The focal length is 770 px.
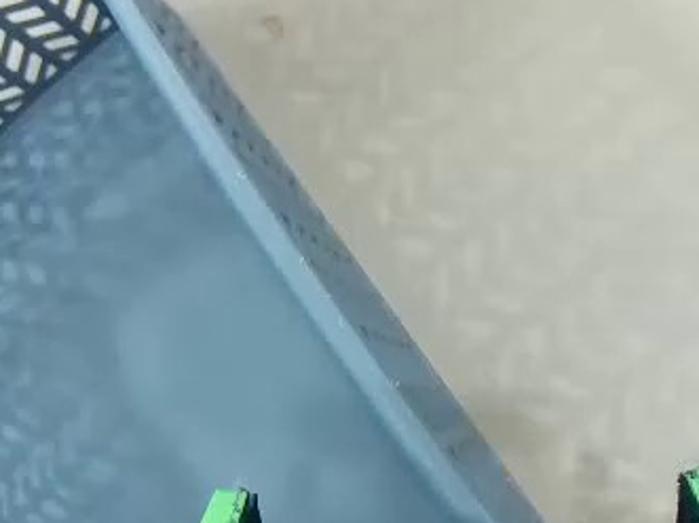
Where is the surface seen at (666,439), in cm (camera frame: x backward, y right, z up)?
(-22.5, 10.0, -5.8)

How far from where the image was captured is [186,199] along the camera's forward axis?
10.89 inches

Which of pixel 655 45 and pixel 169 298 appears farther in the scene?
pixel 169 298

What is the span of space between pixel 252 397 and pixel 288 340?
0.078 ft

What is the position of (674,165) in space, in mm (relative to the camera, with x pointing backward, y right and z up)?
(-236, 107, 32)

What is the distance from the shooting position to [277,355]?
0.26 m

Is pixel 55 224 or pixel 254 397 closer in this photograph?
pixel 254 397

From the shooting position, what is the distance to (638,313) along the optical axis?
0.23 m

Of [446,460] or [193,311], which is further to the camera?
[193,311]

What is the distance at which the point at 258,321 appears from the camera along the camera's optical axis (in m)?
0.26

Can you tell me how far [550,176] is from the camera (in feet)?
0.81

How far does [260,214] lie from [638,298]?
148 mm

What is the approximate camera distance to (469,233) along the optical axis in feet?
0.83

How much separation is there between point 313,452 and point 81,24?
7.29 inches

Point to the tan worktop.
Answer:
(668, 93)

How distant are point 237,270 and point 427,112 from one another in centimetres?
8.6

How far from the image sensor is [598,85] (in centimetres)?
24.7

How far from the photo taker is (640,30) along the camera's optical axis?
24.5 cm
